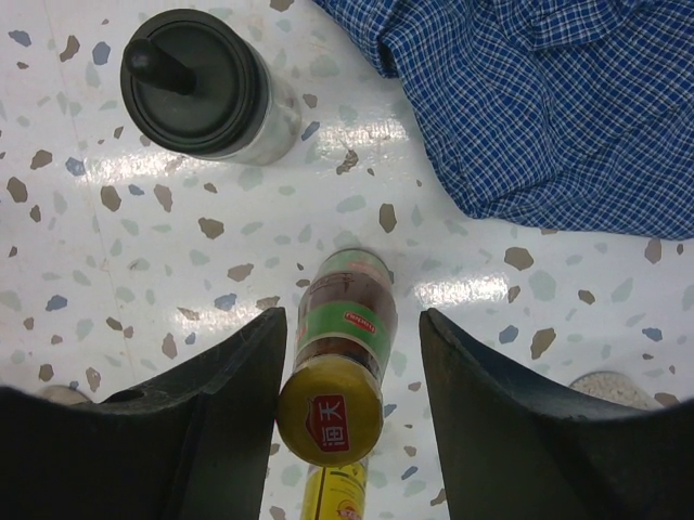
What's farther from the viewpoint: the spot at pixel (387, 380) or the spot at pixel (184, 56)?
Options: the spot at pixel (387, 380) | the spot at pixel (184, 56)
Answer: the spot at pixel (387, 380)
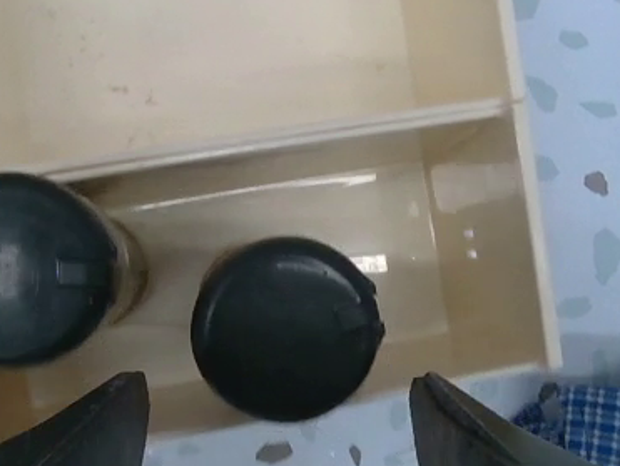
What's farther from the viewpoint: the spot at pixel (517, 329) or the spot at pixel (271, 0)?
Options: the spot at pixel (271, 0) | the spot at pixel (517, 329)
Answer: the spot at pixel (271, 0)
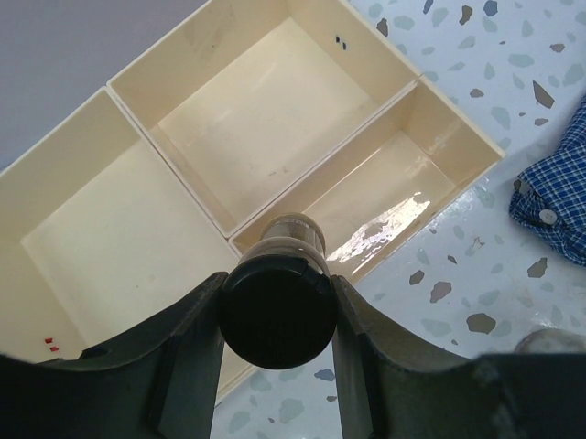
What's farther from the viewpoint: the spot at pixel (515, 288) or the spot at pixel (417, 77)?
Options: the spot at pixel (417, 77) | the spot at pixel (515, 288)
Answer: the spot at pixel (515, 288)
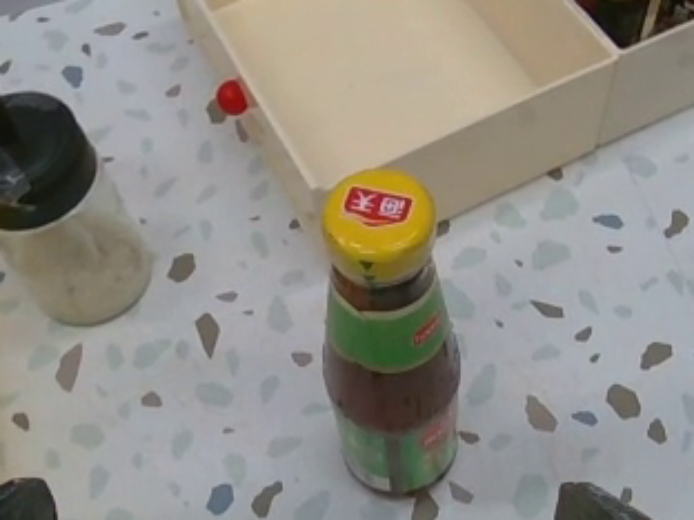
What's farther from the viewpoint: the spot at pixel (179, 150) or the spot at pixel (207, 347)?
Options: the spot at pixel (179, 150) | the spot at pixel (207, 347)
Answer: the spot at pixel (179, 150)
